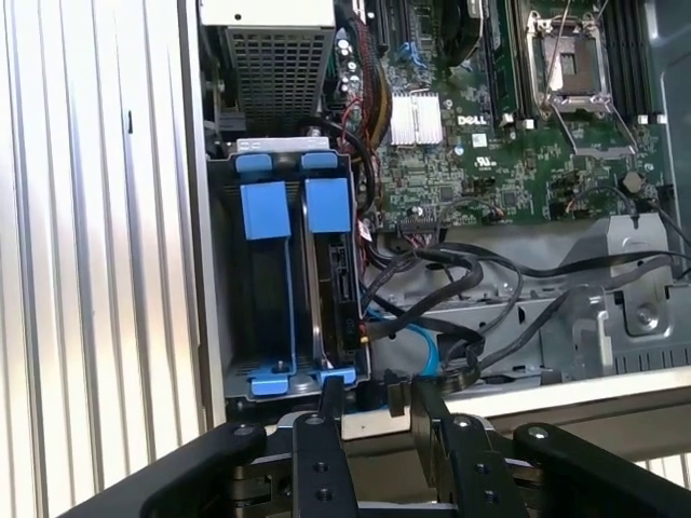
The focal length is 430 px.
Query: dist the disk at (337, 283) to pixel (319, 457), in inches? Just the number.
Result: 4.8
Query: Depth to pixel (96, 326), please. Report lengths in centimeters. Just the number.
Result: 32.7
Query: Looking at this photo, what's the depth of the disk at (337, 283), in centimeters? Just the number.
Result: 20.9
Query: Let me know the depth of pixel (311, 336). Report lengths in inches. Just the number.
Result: 8.5
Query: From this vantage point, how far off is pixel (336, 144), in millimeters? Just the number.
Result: 280
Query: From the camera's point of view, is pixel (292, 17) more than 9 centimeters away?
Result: Yes.
